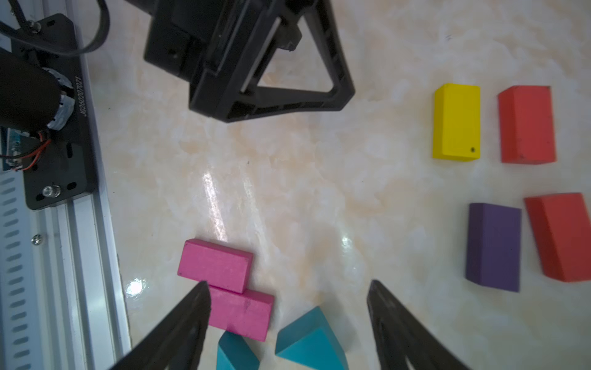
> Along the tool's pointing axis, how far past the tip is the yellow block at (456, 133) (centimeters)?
11.5 centimeters
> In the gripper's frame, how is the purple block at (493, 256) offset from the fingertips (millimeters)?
right by 163 millimeters, down by 39 millimeters and forward by 60 millimeters
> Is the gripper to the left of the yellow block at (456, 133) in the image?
yep
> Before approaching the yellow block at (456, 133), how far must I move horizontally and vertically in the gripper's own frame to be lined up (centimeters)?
right by 14.5 centimeters and up by 4.0 centimeters
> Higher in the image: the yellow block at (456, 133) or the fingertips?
the yellow block at (456, 133)
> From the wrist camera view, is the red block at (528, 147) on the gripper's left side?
nope
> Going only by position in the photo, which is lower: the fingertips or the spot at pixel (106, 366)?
the spot at pixel (106, 366)
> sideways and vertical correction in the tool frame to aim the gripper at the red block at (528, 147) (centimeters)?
right by 20.1 centimeters and up by 3.1 centimeters
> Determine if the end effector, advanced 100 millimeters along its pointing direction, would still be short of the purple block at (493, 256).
nope
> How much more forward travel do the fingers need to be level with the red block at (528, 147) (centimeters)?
10.5 centimeters
